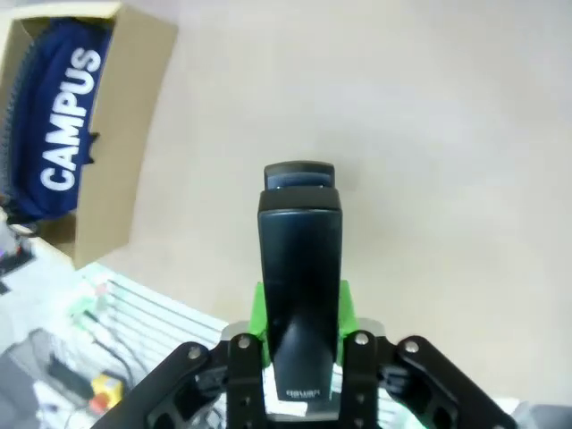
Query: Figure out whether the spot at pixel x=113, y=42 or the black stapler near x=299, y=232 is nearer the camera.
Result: The black stapler near x=299, y=232, it seems.
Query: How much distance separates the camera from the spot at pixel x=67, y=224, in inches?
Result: The spot at pixel x=67, y=224 sits about 12 in away.
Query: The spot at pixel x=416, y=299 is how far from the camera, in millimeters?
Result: The depth is 286 mm.
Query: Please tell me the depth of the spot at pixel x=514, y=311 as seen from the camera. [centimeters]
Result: Roughly 27 cm from the viewpoint.
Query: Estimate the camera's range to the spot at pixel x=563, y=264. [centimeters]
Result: It's roughly 24 cm from the lens.
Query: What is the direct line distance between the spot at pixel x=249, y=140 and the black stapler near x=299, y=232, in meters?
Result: About 0.20 m apart.
